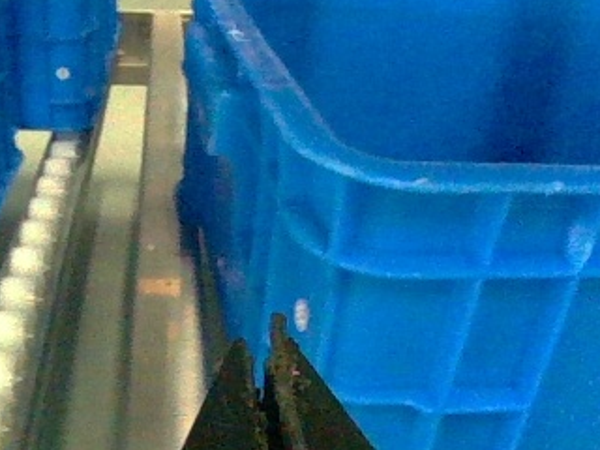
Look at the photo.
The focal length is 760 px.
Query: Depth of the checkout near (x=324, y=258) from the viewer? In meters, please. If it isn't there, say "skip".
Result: skip
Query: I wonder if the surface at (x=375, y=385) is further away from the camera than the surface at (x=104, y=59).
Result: No.
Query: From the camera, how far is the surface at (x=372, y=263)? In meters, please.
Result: Depth: 0.195 m.
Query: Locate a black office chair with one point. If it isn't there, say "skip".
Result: skip
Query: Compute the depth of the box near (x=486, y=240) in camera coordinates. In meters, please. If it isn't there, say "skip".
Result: Approximately 0.198 m.
